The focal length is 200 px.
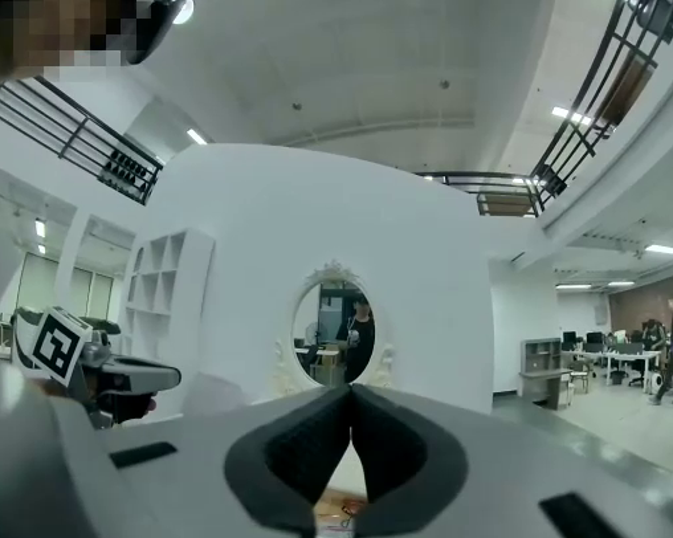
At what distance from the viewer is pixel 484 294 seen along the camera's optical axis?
850 millimetres

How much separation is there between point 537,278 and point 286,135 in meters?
6.757

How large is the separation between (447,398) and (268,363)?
97.2 centimetres

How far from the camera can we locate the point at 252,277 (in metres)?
1.274

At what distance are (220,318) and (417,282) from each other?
1.286 m

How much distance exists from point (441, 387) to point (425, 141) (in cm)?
557.1

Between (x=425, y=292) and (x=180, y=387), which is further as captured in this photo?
(x=180, y=387)

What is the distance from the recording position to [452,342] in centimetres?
82.7

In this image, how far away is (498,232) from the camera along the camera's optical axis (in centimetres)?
247.5

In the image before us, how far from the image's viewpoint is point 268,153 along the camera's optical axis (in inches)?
65.11

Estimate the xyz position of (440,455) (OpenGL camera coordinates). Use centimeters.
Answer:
(3.1, -5.7, -4.1)

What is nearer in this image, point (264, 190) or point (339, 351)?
point (339, 351)

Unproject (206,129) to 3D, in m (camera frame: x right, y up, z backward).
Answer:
(-2.880, 3.115, -3.579)

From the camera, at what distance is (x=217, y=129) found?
3803 millimetres

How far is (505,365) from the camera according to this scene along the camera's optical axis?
8.928 feet

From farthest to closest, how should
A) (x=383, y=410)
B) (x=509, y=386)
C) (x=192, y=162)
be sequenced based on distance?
(x=509, y=386)
(x=192, y=162)
(x=383, y=410)

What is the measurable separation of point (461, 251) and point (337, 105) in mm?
4788

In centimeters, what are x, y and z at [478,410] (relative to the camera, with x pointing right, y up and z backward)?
(68.8, -67.6, -69.0)

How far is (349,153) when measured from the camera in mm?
5179

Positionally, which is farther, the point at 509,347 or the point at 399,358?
the point at 509,347

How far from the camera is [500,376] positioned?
2.695 meters

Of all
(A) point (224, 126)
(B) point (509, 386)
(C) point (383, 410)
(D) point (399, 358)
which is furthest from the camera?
(A) point (224, 126)

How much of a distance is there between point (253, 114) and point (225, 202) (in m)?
4.306
